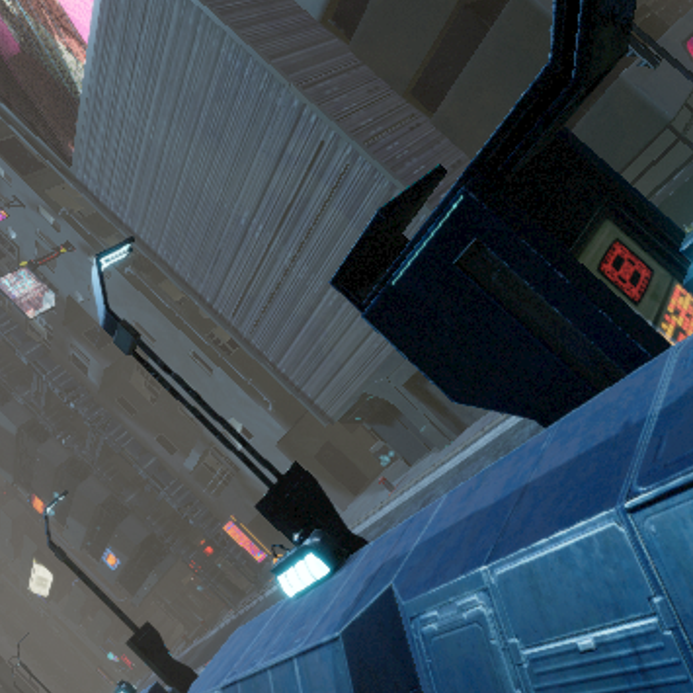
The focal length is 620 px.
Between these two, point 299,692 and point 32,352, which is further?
point 32,352

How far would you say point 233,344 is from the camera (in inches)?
1062

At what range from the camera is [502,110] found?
49.2 ft

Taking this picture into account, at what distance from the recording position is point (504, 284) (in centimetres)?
424

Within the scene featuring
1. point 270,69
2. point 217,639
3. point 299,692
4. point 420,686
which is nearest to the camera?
point 420,686

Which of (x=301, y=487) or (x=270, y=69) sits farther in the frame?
(x=270, y=69)

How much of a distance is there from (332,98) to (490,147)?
12.0 m

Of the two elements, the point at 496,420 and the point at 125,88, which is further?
the point at 125,88

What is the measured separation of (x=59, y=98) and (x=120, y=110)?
6.75 m

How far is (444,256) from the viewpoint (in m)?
4.35

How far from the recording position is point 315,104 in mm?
14284

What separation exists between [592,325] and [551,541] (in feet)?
5.63

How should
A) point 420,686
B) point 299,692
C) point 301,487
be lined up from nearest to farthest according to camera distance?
point 420,686, point 299,692, point 301,487

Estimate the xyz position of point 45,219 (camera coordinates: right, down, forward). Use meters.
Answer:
(-12.83, -5.53, 27.38)

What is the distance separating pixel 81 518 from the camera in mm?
37175

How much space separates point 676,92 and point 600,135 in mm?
2093

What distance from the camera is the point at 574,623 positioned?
2.66 metres

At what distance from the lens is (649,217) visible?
483cm

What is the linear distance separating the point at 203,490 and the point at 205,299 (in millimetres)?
15322

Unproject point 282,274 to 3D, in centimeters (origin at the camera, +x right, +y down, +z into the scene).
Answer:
(-184, -216, 1833)

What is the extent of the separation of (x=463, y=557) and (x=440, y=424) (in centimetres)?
1468

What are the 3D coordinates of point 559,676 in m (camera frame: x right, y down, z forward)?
(0.93, 1.43, 2.75)

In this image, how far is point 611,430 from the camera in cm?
307
